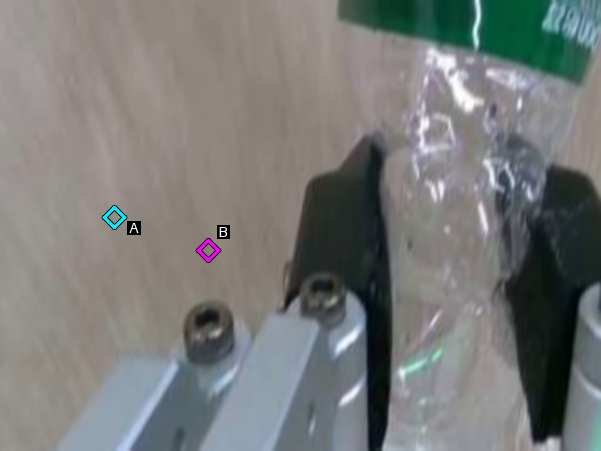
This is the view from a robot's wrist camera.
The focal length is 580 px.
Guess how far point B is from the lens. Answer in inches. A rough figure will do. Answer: about 13 inches
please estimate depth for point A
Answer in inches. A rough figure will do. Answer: about 13 inches
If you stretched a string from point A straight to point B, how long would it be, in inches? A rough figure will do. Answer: about 2 inches
